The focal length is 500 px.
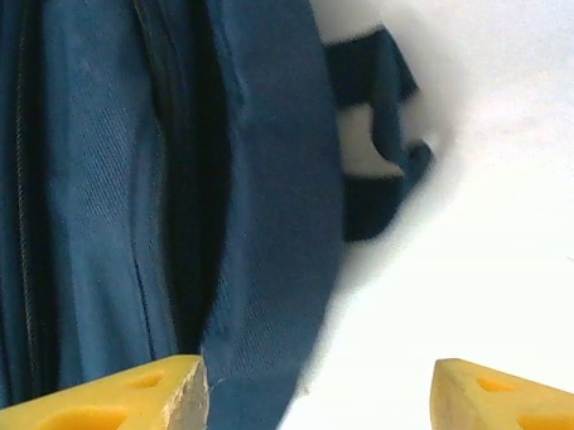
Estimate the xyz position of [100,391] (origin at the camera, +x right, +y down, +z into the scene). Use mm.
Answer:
(-28, 27, 77)

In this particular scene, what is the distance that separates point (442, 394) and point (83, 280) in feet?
0.351

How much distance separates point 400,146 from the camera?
162mm

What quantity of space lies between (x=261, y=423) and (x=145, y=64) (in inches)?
4.95

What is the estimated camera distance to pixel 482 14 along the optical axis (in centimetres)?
15.4

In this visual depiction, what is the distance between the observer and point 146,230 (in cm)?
13.9

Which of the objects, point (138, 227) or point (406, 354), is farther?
point (406, 354)

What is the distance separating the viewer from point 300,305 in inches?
6.06

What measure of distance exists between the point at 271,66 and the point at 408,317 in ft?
0.320

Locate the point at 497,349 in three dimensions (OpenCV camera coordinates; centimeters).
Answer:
(6.8, 4.3, 15.6)

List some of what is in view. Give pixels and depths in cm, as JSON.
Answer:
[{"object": "pale table", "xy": [540, 217], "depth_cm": 14.7}]

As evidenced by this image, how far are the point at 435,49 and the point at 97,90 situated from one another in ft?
0.356

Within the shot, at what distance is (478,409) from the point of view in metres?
0.070

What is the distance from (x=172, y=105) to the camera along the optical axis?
0.141 meters

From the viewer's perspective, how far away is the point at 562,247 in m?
0.144

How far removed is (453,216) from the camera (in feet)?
0.533
